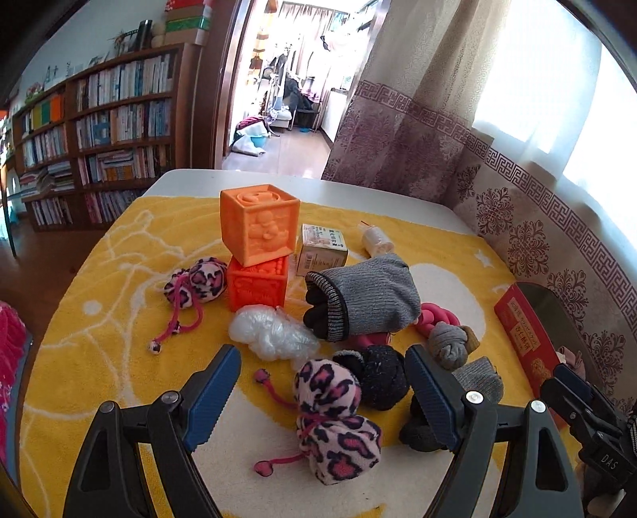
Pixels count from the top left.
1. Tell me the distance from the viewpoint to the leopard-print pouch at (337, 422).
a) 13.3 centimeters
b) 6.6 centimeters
a)
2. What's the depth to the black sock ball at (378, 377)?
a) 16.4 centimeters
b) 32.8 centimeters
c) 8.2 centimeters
a)
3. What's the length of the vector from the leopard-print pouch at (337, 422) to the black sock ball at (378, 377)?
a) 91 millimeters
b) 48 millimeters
b)
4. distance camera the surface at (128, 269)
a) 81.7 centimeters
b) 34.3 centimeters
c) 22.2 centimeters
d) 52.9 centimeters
c)
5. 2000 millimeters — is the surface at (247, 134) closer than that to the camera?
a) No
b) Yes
a)
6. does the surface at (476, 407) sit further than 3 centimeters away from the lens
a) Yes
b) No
a)
